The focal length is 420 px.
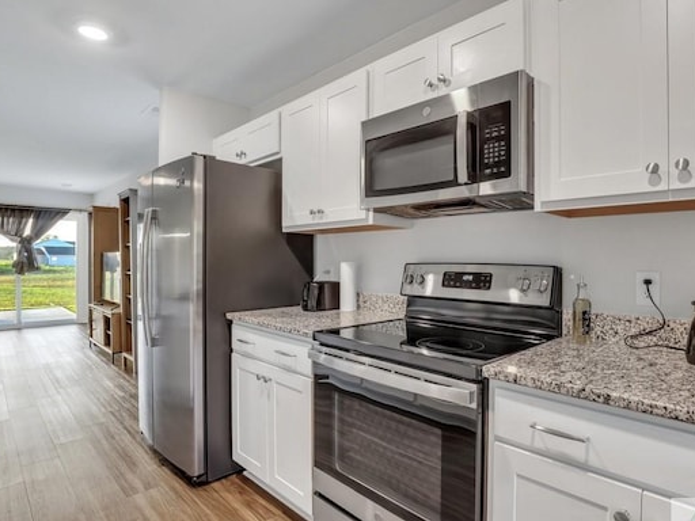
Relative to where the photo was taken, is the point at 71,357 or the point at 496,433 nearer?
the point at 496,433

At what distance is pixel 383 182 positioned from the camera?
1887mm

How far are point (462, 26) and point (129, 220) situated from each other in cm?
440

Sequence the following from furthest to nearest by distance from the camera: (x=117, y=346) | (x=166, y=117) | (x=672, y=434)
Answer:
(x=117, y=346), (x=166, y=117), (x=672, y=434)

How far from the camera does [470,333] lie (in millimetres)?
1804

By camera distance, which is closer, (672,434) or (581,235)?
(672,434)

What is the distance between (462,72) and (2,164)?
677 cm

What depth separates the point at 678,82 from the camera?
3.69 ft

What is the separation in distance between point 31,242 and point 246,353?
749 centimetres

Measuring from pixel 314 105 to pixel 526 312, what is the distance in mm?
1550

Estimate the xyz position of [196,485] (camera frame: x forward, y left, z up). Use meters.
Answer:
(2.34, 0.82, -1.23)

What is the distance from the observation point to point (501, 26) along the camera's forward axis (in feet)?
4.97

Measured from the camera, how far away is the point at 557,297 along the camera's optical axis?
5.35 feet

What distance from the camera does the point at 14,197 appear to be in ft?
25.2

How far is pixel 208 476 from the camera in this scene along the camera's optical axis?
2.36 metres

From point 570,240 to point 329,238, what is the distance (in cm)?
154

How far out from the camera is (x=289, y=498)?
198 cm

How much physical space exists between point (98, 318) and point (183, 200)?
14.4ft

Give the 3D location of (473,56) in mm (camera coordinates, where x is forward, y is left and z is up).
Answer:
(1612, -489, 791)

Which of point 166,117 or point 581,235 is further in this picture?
point 166,117

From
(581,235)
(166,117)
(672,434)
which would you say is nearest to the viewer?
(672,434)

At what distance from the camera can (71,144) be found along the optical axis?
5021 millimetres

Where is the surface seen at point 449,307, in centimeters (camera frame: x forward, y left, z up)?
(197, -49, -22)
